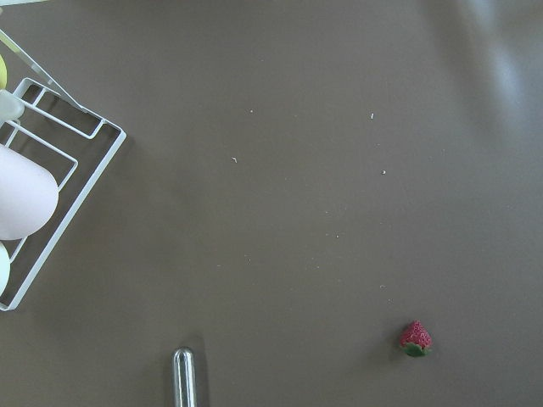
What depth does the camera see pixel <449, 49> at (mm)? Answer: Around 503 millimeters
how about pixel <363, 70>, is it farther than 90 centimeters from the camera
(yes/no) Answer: No
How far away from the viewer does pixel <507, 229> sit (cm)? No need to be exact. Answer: Around 47 centimeters
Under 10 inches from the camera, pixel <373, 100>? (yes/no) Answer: No
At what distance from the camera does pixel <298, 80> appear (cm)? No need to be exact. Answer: Around 48 centimeters
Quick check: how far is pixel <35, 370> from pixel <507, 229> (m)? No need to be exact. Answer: Around 0.55 meters
